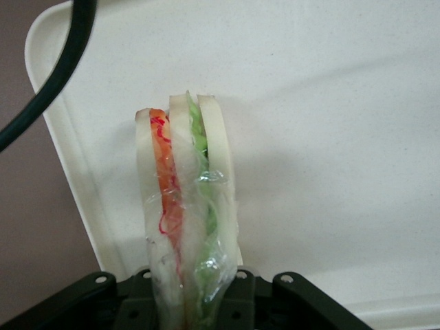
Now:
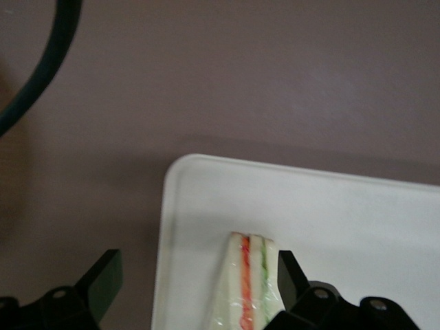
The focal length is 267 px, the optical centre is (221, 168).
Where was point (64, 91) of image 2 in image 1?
out of view
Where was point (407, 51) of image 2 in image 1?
out of view
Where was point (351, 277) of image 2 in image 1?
[363, 114]
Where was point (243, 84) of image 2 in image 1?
out of view
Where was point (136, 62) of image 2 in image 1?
out of view
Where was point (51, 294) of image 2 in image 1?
on the gripper
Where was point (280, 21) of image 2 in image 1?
out of view
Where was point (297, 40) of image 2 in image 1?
out of view
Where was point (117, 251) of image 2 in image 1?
on the gripper
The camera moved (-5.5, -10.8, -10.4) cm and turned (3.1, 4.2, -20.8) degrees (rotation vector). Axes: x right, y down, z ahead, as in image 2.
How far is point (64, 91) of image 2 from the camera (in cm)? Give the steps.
Same point in image 1: out of view, so can't triangulate
Estimated depth ≈ 28.4 cm
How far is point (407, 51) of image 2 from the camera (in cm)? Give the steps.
Same point in image 1: out of view, so can't triangulate
Estimated depth ≈ 24.7 cm
